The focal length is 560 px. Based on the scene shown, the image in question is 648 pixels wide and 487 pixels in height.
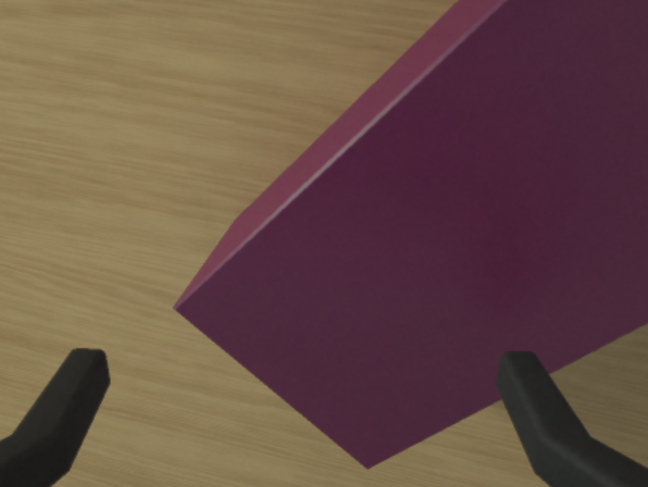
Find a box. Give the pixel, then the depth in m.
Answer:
[533, 160], 0.118 m

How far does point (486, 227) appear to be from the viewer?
12.9cm

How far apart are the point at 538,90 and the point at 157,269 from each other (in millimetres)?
166

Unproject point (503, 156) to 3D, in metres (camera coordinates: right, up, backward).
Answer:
(0.038, 0.019, -0.119)

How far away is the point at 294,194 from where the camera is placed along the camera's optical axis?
135 mm

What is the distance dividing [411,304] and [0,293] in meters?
0.202

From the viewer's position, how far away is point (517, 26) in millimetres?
105

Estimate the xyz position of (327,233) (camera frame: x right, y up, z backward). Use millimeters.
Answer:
(1, 3, -138)

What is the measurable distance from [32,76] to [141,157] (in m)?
0.047

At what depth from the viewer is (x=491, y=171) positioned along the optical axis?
121 millimetres

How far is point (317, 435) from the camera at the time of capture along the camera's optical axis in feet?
0.849

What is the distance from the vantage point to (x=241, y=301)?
0.508 feet

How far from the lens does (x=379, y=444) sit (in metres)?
0.173

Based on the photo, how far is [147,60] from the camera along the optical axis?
7.16 inches
